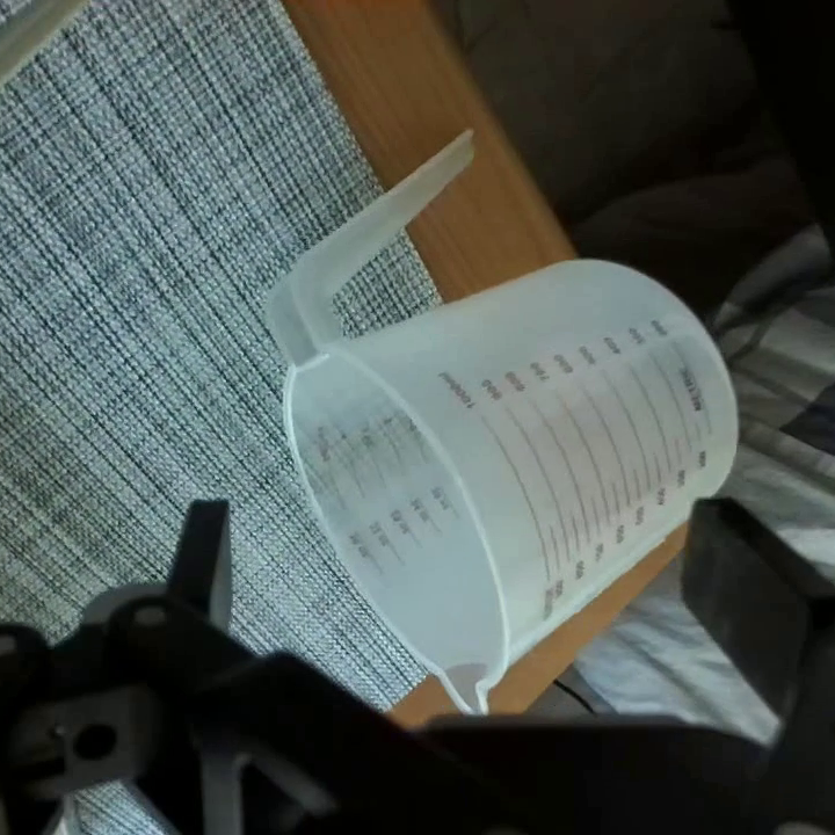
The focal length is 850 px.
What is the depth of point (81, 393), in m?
0.300
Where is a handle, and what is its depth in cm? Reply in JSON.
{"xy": [303, 326], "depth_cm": 31.1}
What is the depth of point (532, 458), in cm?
24.0
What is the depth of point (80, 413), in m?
0.302
